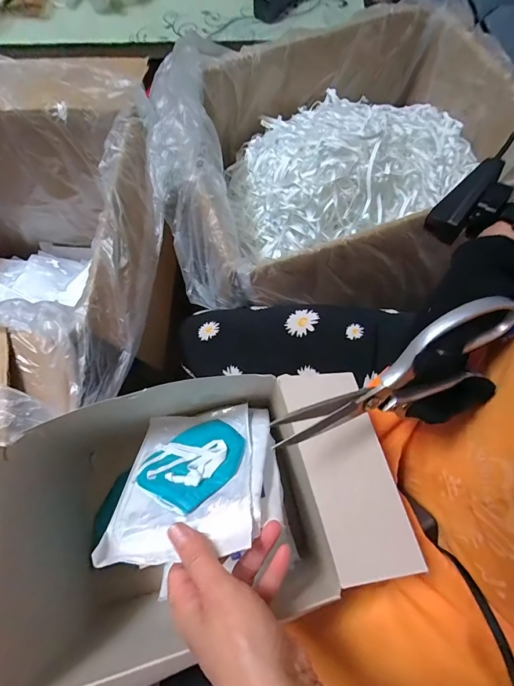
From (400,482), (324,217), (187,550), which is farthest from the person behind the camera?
(324,217)

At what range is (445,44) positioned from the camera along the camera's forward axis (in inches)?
24.99

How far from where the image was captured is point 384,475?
292 millimetres

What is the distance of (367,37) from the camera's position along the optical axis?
2.030 ft

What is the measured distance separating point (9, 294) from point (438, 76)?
1.02 metres

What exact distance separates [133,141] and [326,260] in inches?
14.50

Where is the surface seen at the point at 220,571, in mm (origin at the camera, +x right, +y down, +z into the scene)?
(-26, 159, 235)

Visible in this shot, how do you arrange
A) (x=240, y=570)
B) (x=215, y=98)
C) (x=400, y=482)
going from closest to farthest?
(x=240, y=570) < (x=400, y=482) < (x=215, y=98)

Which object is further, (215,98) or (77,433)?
(215,98)

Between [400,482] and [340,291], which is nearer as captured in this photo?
[400,482]

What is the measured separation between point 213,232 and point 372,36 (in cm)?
50.9

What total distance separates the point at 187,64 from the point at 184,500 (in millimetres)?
621

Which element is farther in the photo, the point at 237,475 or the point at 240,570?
the point at 237,475

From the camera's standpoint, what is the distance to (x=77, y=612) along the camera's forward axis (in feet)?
1.10

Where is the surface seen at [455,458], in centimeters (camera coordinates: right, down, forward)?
(18.3, 10.6, 31.2)

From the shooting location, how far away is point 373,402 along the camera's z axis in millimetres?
259

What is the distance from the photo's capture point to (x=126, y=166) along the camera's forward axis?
0.52 meters

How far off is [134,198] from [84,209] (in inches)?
11.62

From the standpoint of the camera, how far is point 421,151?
59.6 cm

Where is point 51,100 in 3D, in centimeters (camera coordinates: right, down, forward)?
(-33.7, -39.8, 55.5)

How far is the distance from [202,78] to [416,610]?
786 millimetres

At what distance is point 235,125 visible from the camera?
0.68 meters

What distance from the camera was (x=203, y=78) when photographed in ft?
1.91
